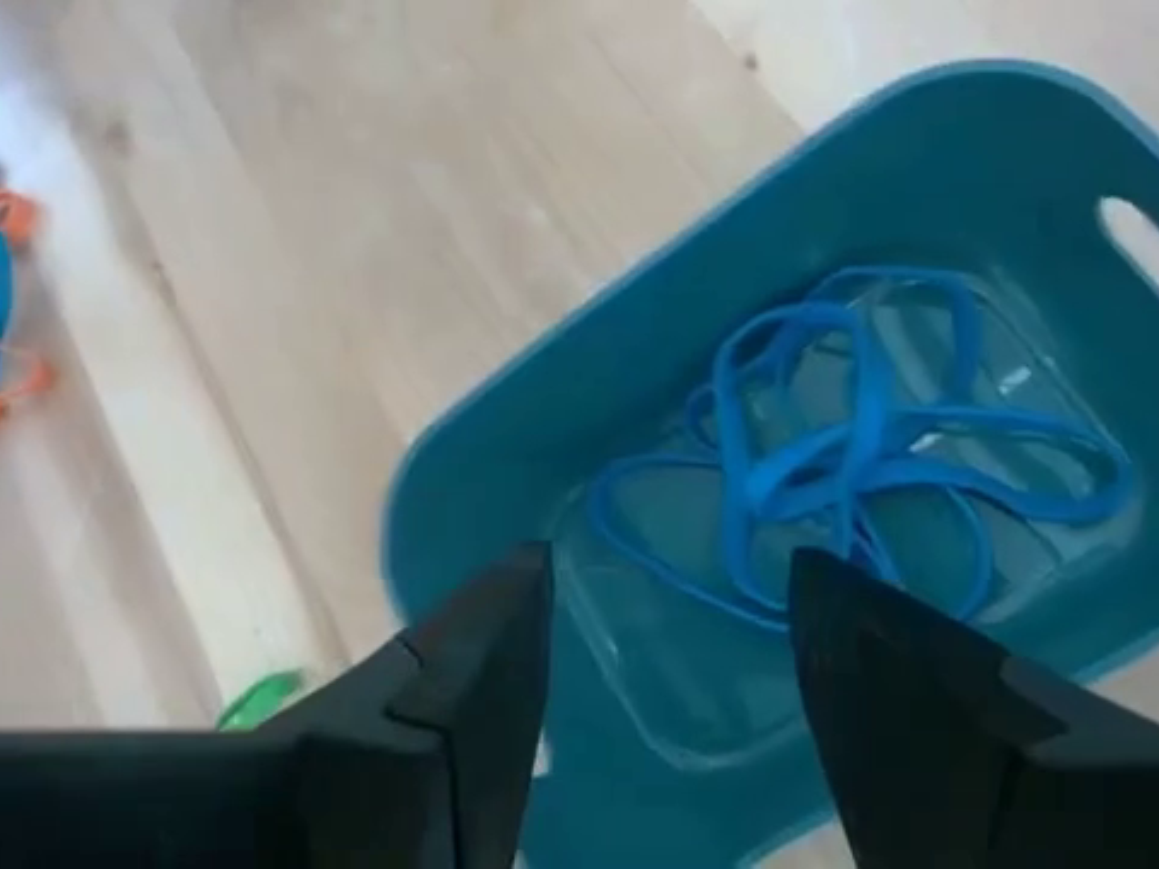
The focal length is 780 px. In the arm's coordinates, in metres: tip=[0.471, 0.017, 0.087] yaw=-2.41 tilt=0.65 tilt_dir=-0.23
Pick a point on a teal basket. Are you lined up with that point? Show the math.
Teal basket: at (957, 179)
Spot straight below the gripper: (791, 568)
Error right in the image ≈ 0.041 m
Error up in the image ≈ 0.075 m
Image right, in the arm's axes = (cos(yaw), sin(yaw)) = (cos(-2.41), sin(-2.41)) = (-0.744, -0.668)
Image up, in the arm's axes = (-sin(yaw), cos(yaw)) = (0.668, -0.744)
Move = error right · image right + error up · image up = 0.041 · (-0.744, -0.668) + 0.075 · (0.668, -0.744) = (0.020, -0.083) m
Target = tip + move = (0.471, 0.017) + (0.020, -0.083) = (0.491, -0.066) m
Distance to move = √(0.020² + (-0.083)²) = 0.085 m
Lined up (within 0.02 m)? 0.085 ≥ 0.02, so no
